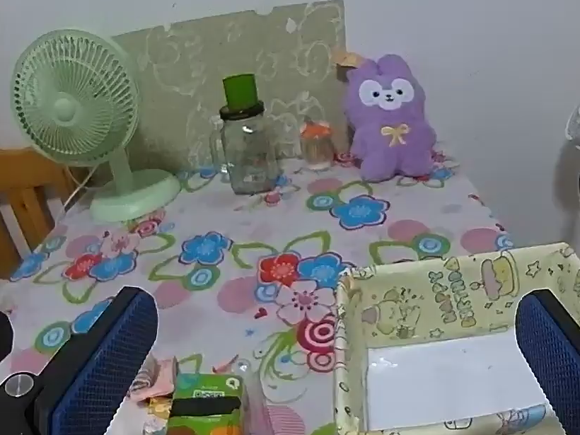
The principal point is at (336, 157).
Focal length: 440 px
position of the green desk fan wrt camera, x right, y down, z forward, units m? (-0.361, -0.121, 0.516)
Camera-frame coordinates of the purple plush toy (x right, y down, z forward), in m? (0.093, -0.042, 0.671)
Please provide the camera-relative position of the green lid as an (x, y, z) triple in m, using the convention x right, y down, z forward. (-0.141, -0.108, 0.646)
